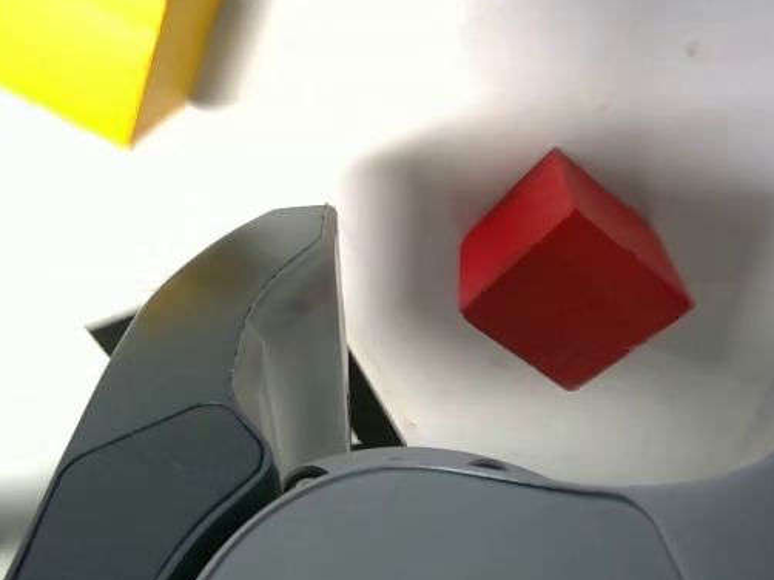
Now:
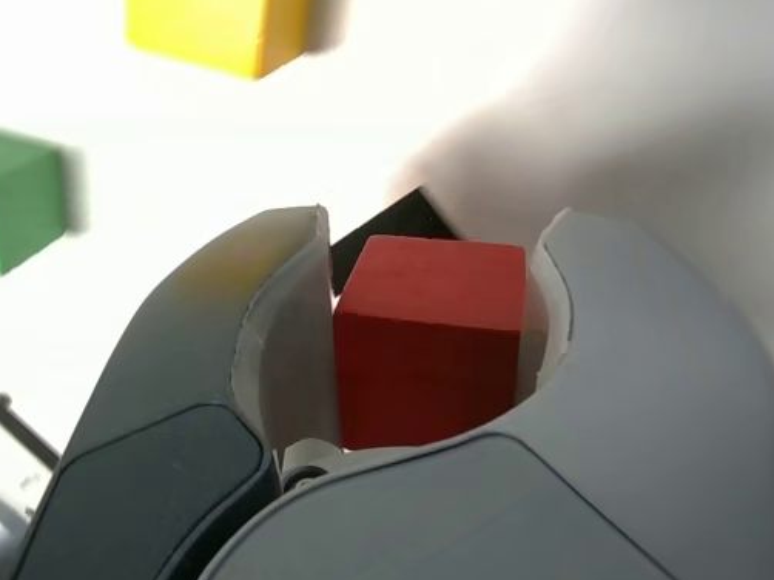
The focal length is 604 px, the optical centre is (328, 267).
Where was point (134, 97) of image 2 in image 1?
out of view
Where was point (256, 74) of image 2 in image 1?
[131, 140]
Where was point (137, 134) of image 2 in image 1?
out of view
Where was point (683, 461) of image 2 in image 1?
out of view
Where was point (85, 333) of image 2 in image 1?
out of view
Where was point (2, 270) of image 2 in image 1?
out of view
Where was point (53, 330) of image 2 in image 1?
out of view
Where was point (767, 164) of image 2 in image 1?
hidden
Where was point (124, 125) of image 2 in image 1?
out of view
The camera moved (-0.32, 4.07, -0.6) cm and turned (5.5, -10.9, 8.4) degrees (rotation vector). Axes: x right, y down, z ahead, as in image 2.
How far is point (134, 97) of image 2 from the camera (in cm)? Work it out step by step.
Same point in image 1: out of view, so can't triangulate
Depth ≈ 22.0 cm
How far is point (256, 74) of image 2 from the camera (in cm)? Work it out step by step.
Same point in image 1: (131, 140)
Lens distortion: small
Corrected for the turn = (131, 140) rotated by (-5.5, 10.9, -8.4) degrees = (242, 224)
Parallax in y = 224 − 74 = 150 px
Pixels from centre = 224 − 267 = -43 px
Depth = (focal length × move down − pixels from centre × move ahead) / parallax = (604 × 4.07 − (-43) × (-0.6)) / 150 = (2458.28 − 25.8) / 150 = 2432.48 / 150 = 16.2 cm
